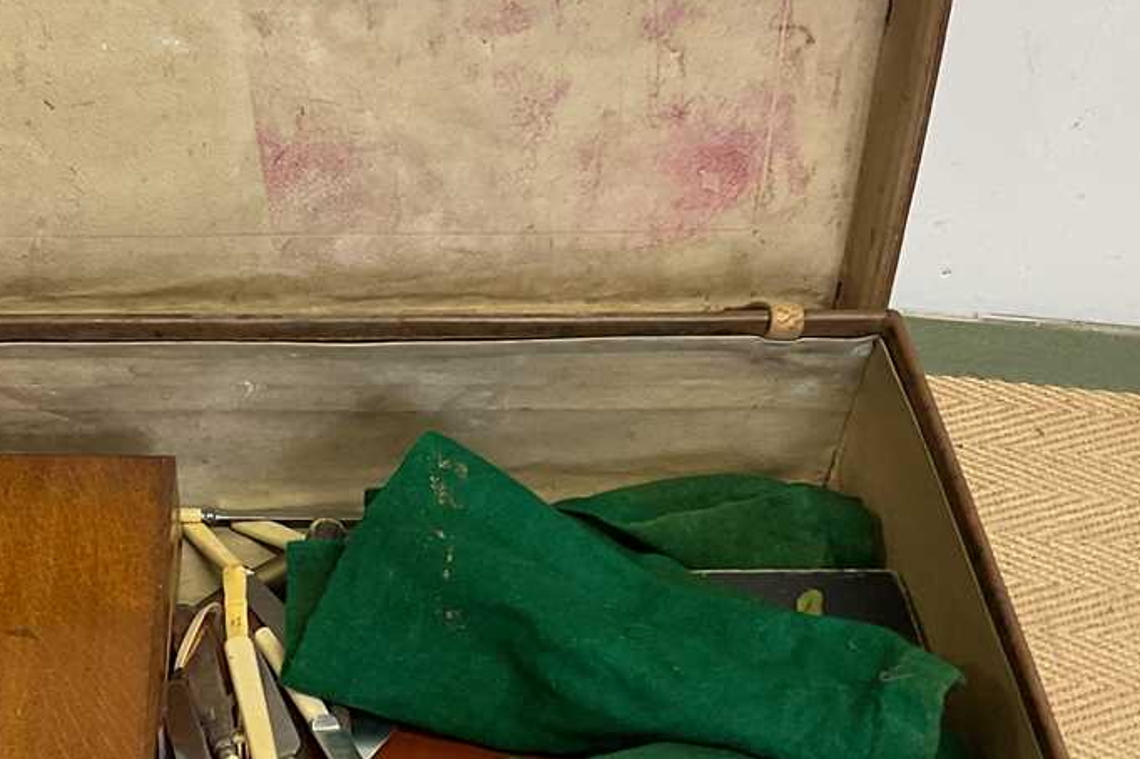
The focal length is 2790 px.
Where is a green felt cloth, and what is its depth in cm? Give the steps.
Location: (584, 639)
Opposite edges: (288, 564), (935, 724)
Size in pixels = √((935 − 288)² + (724 − 564)²) = 666 px
Real size ≈ 29.1 cm
Distance = focal length × real size / size in pixels = 2790 × 29.1 / 666 = 121.9 cm
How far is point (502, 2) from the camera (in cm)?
124.2
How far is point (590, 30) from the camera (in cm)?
125.2
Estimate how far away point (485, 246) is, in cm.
130.5
